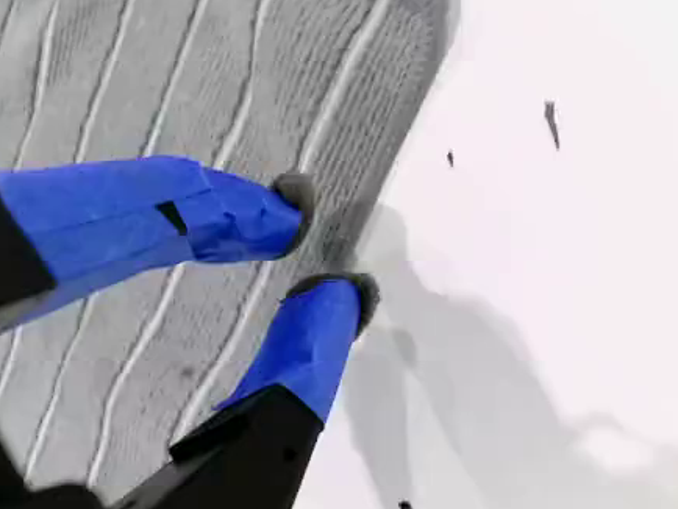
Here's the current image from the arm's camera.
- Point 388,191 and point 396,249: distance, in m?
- 0.013 meters
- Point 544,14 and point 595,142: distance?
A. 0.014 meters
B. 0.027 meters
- B
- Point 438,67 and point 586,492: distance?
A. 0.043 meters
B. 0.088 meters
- B
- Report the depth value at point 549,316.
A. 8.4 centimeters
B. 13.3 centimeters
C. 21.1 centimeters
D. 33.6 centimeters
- B
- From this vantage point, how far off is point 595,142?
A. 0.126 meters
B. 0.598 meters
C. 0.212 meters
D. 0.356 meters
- A
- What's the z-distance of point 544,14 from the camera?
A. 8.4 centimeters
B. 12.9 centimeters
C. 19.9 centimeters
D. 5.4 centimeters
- B
